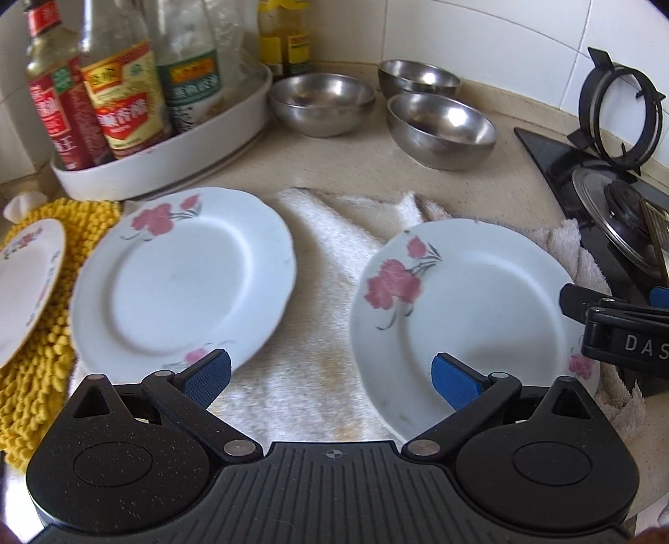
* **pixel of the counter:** (335, 163)
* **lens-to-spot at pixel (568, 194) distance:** 285 mm
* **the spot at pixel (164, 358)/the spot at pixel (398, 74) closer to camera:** the spot at pixel (164, 358)
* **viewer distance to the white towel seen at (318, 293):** 200 mm
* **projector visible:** false
